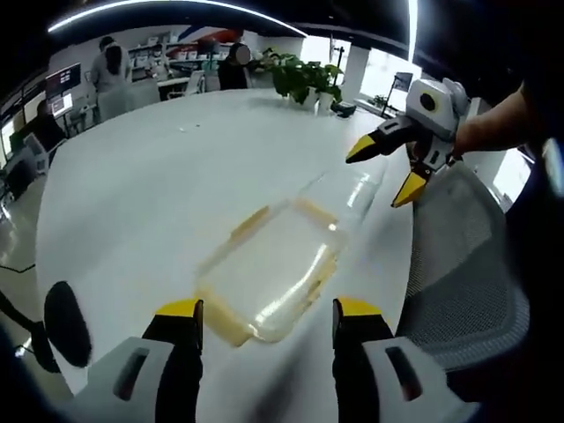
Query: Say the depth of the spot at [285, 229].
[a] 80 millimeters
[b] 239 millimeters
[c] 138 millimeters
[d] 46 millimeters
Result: [b]
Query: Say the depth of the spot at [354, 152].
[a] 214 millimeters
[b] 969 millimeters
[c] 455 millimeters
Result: [a]
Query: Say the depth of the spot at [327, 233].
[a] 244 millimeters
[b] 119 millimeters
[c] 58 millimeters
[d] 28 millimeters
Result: [a]
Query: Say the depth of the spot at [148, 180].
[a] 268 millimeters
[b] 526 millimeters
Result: [a]
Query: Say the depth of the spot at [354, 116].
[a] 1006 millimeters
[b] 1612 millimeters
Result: [a]
